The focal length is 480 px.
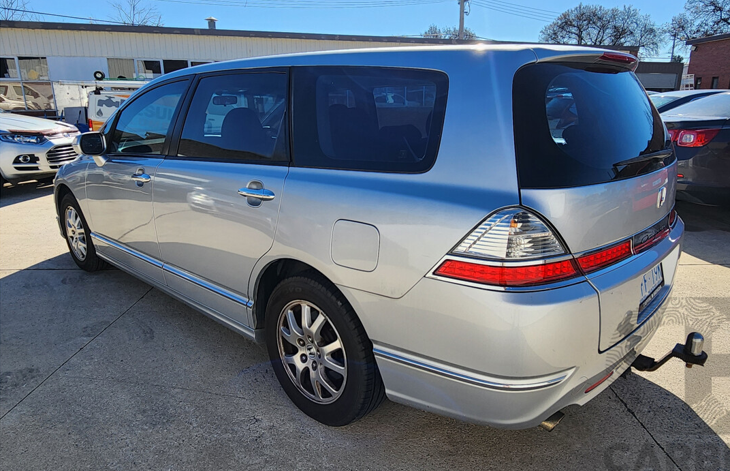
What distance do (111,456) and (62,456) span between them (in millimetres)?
227

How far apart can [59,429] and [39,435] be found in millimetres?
83

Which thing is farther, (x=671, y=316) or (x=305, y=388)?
(x=671, y=316)

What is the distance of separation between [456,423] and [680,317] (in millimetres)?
2147

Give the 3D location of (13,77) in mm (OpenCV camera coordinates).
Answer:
(-14129, -6365, 19575)

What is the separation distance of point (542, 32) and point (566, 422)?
58571 mm

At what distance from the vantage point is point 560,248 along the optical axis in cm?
168

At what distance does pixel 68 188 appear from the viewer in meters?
4.39

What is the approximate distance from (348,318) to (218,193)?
109 centimetres

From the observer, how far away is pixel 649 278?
2.07 m

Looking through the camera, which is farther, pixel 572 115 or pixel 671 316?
pixel 671 316

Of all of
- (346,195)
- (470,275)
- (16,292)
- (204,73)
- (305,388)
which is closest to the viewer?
(470,275)

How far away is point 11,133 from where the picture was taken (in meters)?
8.39

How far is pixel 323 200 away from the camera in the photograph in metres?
2.11

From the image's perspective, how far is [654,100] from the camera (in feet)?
25.9

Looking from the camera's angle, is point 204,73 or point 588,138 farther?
point 204,73

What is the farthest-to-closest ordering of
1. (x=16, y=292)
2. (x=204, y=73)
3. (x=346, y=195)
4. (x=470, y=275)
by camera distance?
(x=16, y=292) → (x=204, y=73) → (x=346, y=195) → (x=470, y=275)

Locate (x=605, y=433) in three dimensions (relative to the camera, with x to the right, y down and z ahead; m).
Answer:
(1.18, 0.97, 2.34)

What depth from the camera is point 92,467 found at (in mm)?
2193

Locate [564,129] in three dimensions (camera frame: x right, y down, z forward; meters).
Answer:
(0.78, -0.41, 1.86)

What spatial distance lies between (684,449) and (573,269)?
1.26 m

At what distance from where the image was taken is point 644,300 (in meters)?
2.05

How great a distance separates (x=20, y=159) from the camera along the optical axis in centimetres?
833
